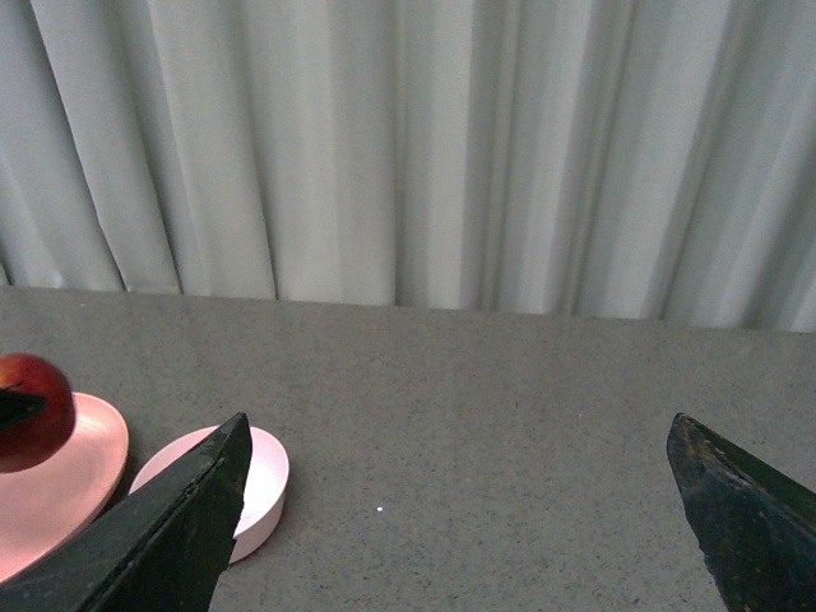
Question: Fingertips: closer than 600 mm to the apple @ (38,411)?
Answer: Yes.

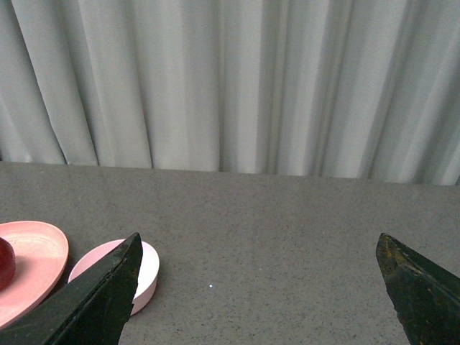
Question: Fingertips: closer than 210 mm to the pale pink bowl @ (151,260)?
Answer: No.

